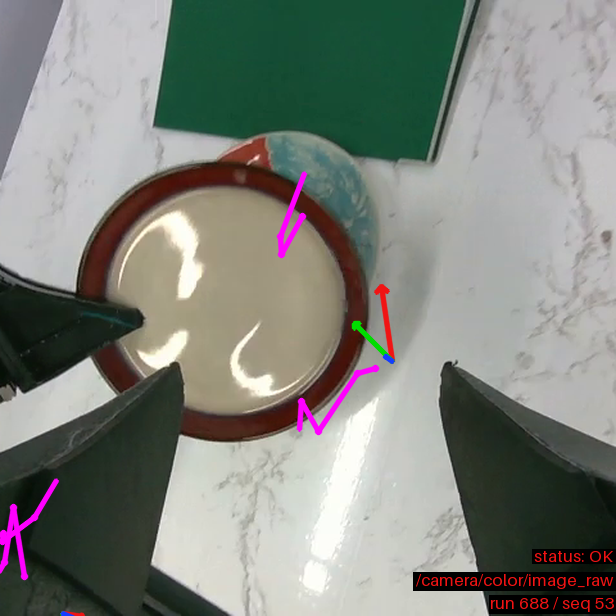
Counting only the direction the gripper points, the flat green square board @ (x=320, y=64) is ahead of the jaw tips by 39.2 centimeters.
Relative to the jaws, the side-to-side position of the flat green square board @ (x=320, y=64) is 0.7 centimeters to the right.
